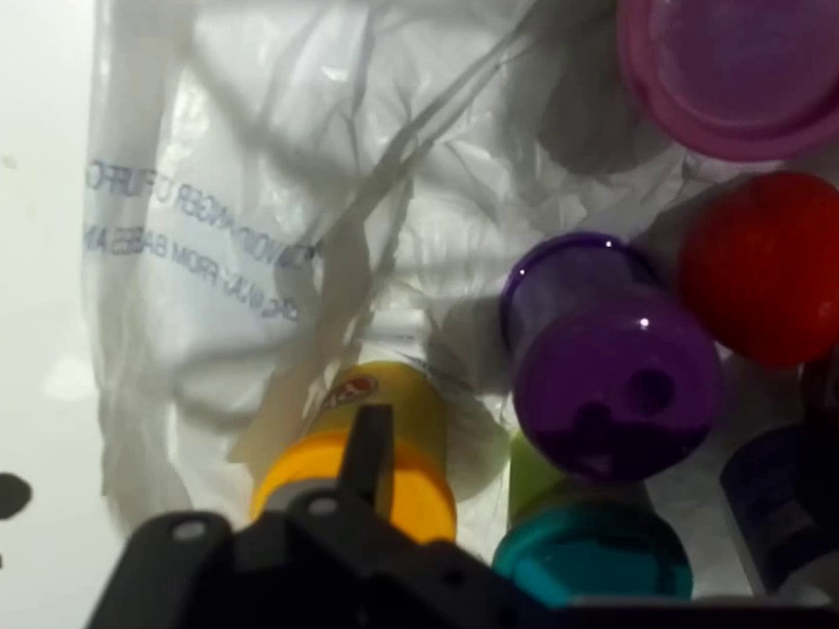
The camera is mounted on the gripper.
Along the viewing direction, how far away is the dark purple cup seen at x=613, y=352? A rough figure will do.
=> 15 centimetres or so.
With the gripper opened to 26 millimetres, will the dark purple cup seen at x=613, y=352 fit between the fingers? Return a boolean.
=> False
